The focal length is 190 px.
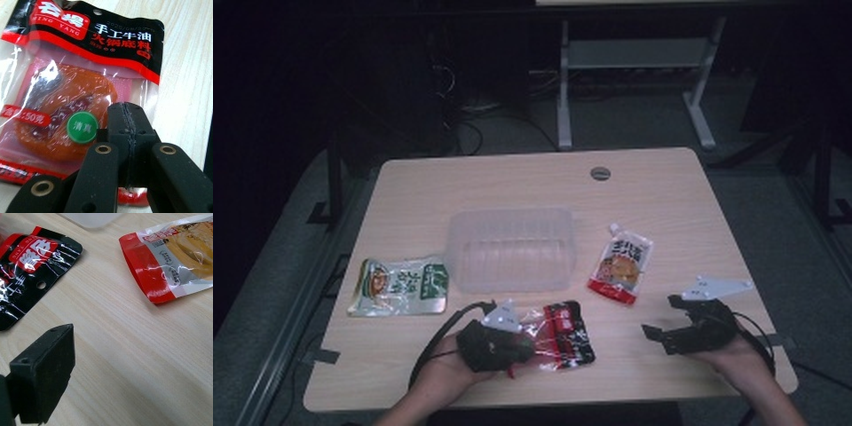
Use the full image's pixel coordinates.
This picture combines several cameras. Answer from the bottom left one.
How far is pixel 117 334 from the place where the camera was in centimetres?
15.0

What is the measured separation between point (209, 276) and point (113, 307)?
0.274ft

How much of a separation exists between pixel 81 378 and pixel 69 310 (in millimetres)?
62

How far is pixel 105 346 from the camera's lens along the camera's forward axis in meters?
0.15

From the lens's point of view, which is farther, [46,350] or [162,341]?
[162,341]

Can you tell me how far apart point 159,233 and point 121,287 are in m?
0.07

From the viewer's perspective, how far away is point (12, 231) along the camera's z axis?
25.8 cm

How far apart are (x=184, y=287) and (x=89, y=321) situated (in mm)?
83

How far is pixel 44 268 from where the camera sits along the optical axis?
0.632ft

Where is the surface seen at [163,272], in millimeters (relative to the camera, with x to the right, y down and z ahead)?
(47, -38, 154)

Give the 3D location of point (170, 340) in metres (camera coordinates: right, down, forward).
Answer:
(0.047, 0.015, 0.138)

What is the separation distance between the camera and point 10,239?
0.676 ft

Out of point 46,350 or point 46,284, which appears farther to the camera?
point 46,284

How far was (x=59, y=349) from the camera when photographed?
3.17 inches

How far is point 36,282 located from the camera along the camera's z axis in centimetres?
18.8

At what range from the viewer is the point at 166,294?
0.15 metres

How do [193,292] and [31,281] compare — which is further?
[31,281]
